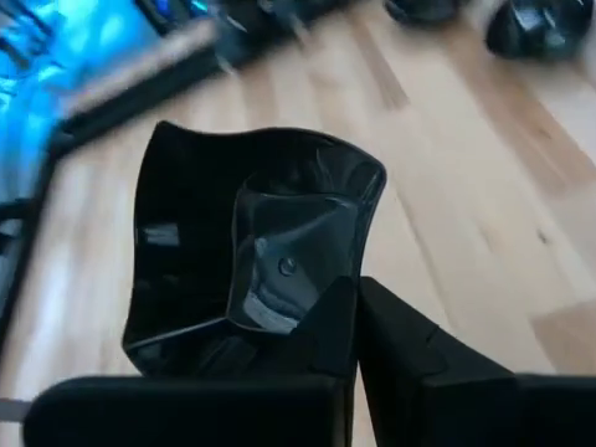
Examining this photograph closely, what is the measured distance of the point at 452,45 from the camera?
39.6 centimetres

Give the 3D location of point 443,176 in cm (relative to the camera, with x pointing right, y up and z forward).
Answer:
(11.8, 3.8, 32.0)

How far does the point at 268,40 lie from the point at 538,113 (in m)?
0.35

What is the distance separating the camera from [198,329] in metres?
0.14

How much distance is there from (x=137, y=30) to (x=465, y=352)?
3.54 metres

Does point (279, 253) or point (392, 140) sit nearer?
point (279, 253)

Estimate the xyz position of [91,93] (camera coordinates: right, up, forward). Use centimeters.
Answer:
(-34.7, 21.8, 69.3)

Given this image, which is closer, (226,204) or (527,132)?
(226,204)

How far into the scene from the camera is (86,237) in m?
0.49

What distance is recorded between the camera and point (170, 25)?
7.206 ft

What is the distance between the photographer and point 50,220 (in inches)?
21.51

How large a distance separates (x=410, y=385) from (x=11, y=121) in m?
3.98

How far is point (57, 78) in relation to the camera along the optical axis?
3264mm

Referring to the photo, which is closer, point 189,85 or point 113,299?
point 113,299

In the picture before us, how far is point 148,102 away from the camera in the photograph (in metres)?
0.58

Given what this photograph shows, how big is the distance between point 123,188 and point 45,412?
52.0 centimetres

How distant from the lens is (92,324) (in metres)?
0.41

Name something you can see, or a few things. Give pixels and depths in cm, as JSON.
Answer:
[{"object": "square-ish held plate", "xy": [250, 242], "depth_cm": 13.6}]
